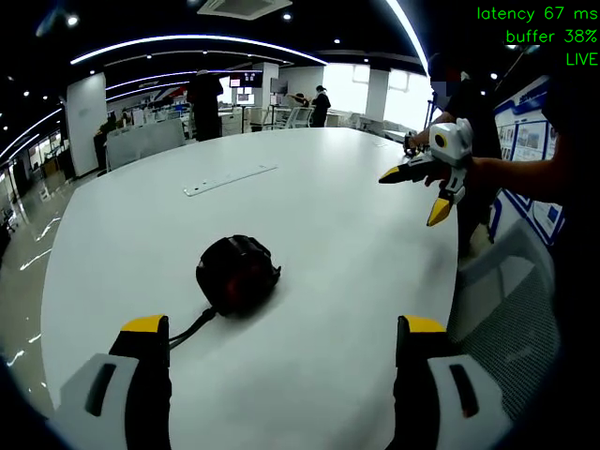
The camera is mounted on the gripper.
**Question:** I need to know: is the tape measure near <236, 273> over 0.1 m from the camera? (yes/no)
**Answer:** yes

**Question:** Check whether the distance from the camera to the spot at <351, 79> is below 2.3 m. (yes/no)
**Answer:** no

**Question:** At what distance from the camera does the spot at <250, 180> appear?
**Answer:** That's 0.521 m.

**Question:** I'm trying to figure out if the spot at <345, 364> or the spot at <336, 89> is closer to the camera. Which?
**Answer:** That's the spot at <345, 364>.

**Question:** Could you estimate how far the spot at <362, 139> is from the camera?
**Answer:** The depth is 1.335 m.

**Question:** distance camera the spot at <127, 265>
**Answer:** That's 0.241 m.

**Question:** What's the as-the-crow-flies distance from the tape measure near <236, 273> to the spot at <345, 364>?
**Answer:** Just about 0.154 m.

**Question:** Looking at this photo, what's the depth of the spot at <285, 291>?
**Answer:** 0.249 m, roughly.

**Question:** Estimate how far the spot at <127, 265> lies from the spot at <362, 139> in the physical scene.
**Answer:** Roughly 1.571 m in a straight line.

